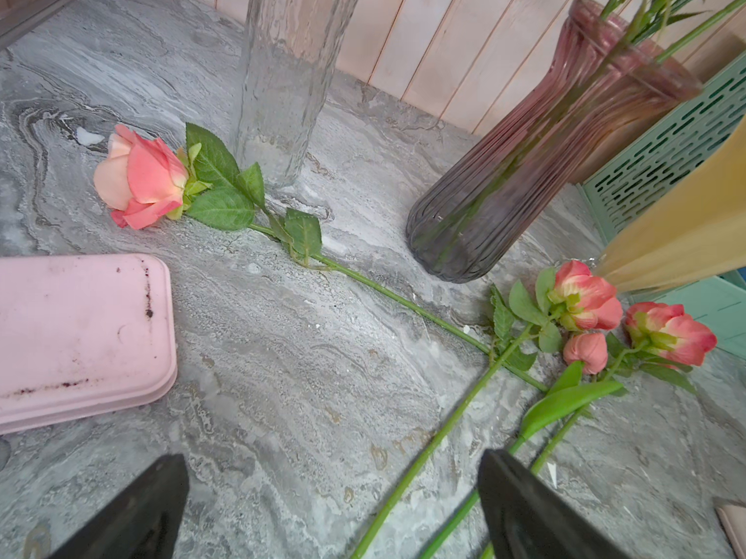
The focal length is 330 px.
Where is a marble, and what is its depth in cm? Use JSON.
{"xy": [319, 385], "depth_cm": 24.7}
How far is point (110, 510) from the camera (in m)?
0.072
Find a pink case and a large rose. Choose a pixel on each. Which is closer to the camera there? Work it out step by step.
Pink case: pixel (13, 344), depth ~ 17.0 cm
Large rose: pixel (140, 177), depth ~ 23.0 cm
Comparison: 17.0 < 23.0
Closer: pink case
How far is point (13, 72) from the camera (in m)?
0.291
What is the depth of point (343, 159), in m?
0.396
